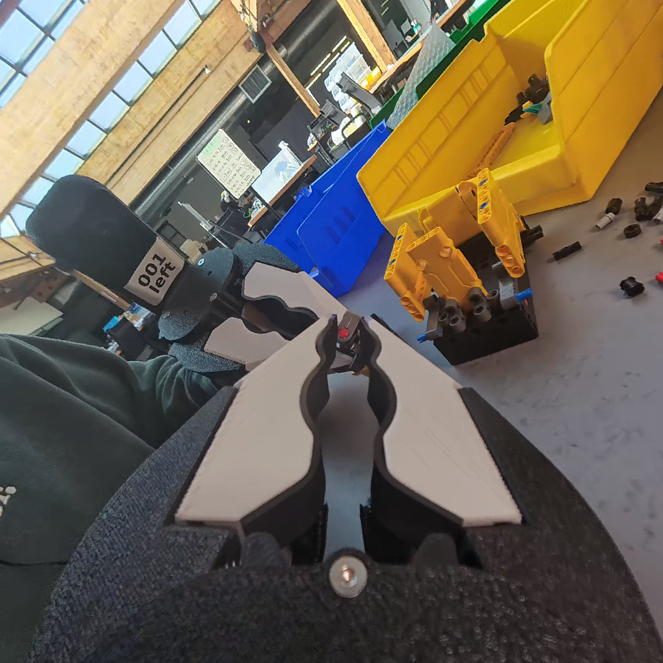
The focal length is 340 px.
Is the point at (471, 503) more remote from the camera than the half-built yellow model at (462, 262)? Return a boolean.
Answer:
false
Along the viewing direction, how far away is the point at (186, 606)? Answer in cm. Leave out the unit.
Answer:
4.7
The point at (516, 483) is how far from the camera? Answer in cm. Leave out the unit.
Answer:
6.5
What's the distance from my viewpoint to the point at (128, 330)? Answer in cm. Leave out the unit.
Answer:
374.4
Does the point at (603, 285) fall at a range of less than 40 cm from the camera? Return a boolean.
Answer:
true
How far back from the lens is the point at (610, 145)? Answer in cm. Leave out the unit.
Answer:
23.7
